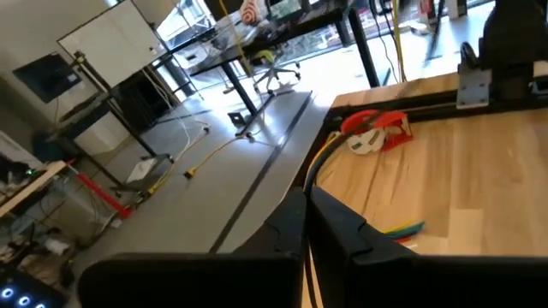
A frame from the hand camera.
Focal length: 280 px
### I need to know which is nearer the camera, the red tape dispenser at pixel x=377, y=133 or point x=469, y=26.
the red tape dispenser at pixel x=377, y=133

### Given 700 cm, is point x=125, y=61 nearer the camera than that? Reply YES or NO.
YES

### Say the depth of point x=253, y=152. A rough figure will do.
101 in

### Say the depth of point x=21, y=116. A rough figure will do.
117 in

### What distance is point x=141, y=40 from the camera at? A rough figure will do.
154 in

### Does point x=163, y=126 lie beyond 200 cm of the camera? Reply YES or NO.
YES

